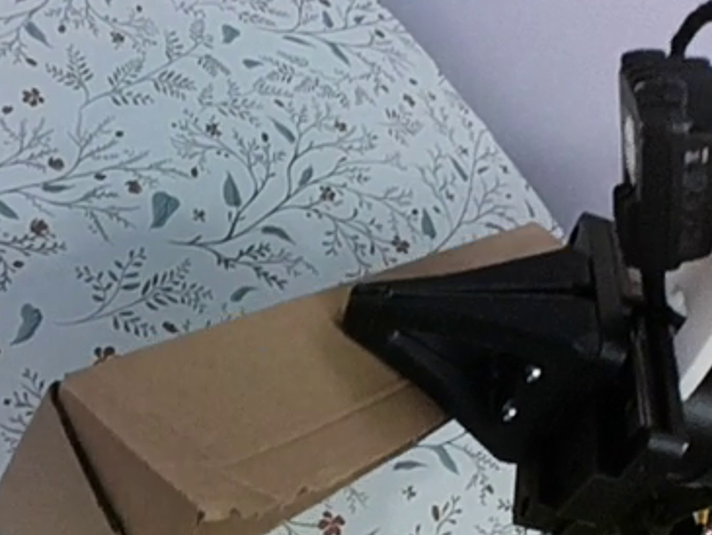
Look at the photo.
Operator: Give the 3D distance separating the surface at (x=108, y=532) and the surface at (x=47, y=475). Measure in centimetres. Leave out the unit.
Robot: 3.8
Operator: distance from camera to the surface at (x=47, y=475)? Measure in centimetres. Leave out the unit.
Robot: 18.2
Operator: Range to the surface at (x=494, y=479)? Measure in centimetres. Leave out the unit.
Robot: 48.8
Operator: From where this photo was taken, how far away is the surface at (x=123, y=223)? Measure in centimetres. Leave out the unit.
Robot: 41.2
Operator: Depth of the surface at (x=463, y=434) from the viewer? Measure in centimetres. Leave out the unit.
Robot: 49.0
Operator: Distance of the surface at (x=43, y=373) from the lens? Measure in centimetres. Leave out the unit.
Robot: 33.2
